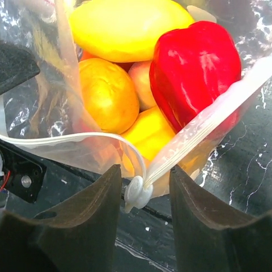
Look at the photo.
**Is the red pepper near (x=196, y=68) nearer the camera than the white slider near (x=139, y=192), or is it the reverse?**
the white slider

**Need the closer of the yellow fruit near (x=127, y=25) and the spot at (x=15, y=102) to the camera.**
the spot at (x=15, y=102)

**Tell me the distance from the viewpoint to the spot at (x=144, y=28). Use cm.**
approx. 20.4 centimeters

